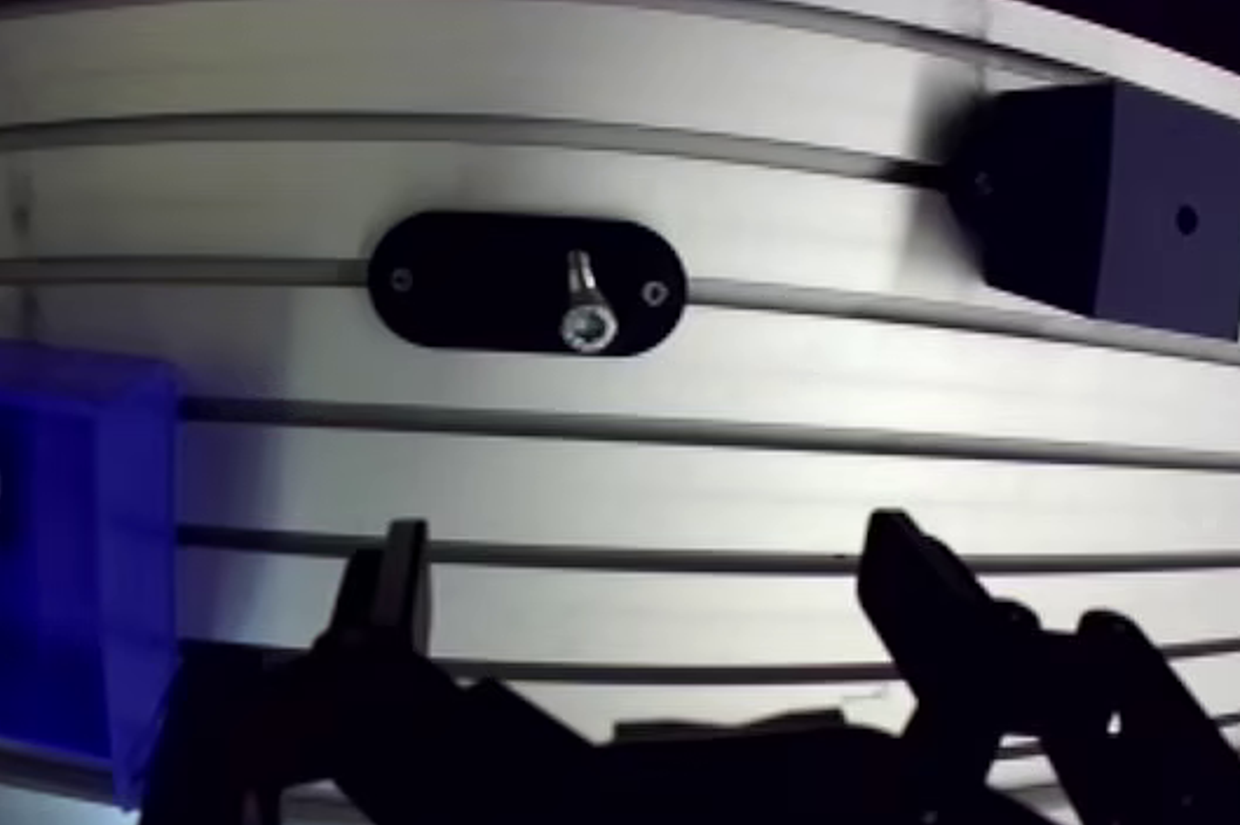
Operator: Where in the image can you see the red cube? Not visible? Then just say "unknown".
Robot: unknown
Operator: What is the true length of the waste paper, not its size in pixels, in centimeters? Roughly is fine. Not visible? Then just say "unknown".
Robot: unknown
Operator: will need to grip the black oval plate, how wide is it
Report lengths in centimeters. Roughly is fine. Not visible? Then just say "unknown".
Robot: 5
